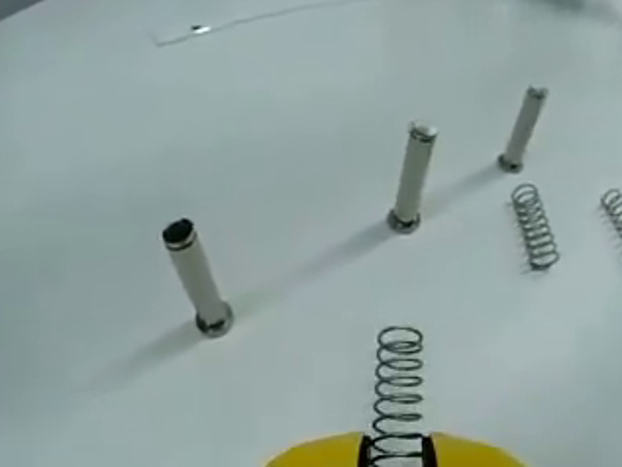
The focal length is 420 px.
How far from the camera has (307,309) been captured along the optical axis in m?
0.178

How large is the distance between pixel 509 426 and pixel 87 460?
0.172 m

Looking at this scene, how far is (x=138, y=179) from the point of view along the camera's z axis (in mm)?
240

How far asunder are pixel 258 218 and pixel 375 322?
0.271 feet

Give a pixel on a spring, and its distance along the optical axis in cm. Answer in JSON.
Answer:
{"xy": [399, 391], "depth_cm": 15.1}

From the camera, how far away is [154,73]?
0.337 metres

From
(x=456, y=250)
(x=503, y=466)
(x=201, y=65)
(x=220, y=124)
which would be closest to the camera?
(x=503, y=466)

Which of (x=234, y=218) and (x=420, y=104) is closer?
(x=234, y=218)

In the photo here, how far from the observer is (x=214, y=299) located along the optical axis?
6.13 inches

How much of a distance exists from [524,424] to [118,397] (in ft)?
0.547

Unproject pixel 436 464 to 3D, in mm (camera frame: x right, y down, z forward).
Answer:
(29, 57, 88)

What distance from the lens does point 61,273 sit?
194mm

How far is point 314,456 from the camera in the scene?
91 millimetres

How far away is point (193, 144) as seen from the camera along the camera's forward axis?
0.260m

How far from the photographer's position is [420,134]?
16.4 centimetres

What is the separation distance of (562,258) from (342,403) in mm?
139

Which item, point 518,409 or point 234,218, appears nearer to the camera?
point 518,409

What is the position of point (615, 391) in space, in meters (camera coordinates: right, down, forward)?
(0.132, 0.072, 0.138)
